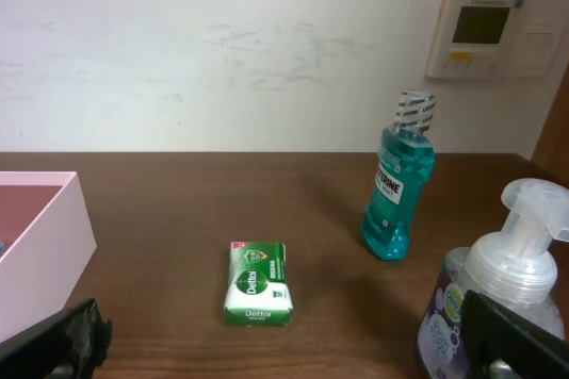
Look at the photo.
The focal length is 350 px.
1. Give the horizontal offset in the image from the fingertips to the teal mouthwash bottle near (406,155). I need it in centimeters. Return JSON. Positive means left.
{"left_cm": -13.0}
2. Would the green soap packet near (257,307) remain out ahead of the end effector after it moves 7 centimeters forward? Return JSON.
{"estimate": true}
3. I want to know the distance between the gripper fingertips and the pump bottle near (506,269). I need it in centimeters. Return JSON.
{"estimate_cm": 16.6}
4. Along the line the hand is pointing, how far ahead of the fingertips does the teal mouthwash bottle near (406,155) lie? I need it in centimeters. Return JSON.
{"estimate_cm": 24.2}
